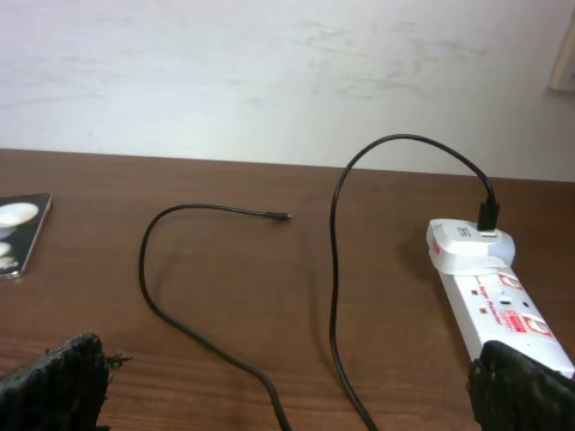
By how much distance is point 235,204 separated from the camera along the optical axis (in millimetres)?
511

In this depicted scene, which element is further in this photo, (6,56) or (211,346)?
(6,56)

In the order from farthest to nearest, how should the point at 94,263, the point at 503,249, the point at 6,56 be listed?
1. the point at 6,56
2. the point at 94,263
3. the point at 503,249

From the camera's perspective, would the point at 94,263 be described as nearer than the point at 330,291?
No

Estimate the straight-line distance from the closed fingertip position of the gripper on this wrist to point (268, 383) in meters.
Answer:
0.206

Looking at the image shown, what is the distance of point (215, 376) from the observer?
11.24 inches

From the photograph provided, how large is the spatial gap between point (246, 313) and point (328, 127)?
1.142 ft

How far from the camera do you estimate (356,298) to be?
1.189 feet

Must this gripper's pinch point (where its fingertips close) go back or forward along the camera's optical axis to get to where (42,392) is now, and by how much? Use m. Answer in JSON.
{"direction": "back", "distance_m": 0.023}

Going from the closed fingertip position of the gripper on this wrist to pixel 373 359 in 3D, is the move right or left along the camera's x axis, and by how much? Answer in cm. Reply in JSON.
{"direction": "right", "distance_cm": 6.6}

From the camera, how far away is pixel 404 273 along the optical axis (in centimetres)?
39.6

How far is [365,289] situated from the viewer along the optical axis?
37.4 centimetres

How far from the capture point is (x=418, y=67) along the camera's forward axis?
540 millimetres

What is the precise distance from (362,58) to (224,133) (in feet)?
0.765

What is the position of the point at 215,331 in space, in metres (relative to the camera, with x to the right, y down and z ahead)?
(-0.060, 0.096, 0.323)

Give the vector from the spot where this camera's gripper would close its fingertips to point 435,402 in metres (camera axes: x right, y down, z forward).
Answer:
(0.103, 0.098, 0.177)

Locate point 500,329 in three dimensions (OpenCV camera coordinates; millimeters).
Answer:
(165, 89, 298)

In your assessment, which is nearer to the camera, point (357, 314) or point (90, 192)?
point (357, 314)

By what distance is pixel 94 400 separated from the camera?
0.296 ft

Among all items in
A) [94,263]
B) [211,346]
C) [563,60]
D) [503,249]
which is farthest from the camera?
[563,60]

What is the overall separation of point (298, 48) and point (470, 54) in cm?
23.6

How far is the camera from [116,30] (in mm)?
542

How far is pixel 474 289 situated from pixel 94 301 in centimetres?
33.8

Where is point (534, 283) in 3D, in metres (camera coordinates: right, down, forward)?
(0.252, 0.069, 0.390)

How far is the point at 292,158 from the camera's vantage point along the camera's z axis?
0.624m

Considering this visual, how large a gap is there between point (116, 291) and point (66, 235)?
0.415 ft

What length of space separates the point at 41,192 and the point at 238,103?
298mm
